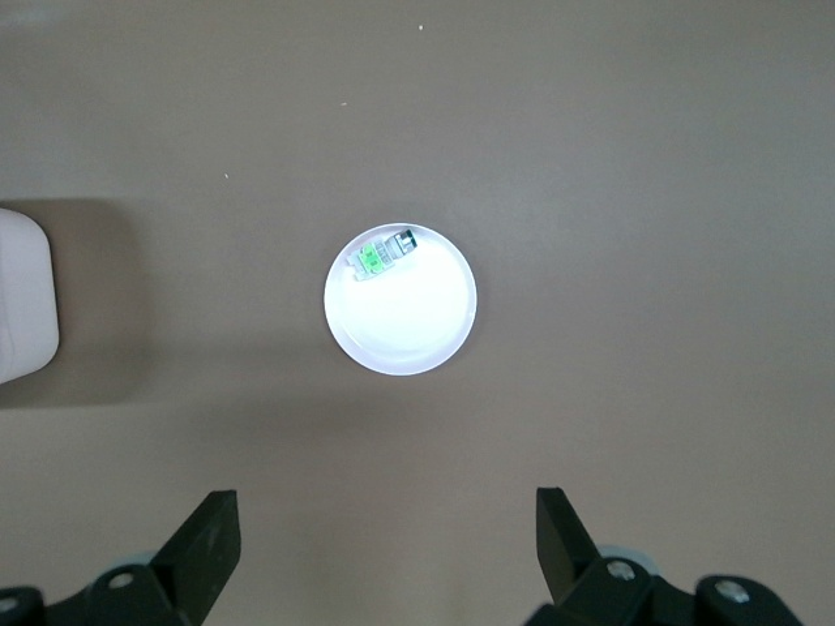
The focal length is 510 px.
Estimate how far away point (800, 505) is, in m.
0.660
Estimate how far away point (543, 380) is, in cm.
64.1
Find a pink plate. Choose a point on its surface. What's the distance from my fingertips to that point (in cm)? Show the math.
Where the fingertips would meet: pixel (387, 498), depth ≈ 16.4 cm
Pink plate: pixel (418, 326), depth ≈ 62.8 cm
Ahead = object depth − fingertip depth = 62.8 − 16.4 = 46.4 cm
Right of the fingertips ≈ 0.8 cm
Down from the fingertips ≈ -4.5 cm
Distance = √(ahead² + right² + down²) = √(46.4² + 0.8² + (-4.5)²) = 46.6 cm
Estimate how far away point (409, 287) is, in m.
0.623
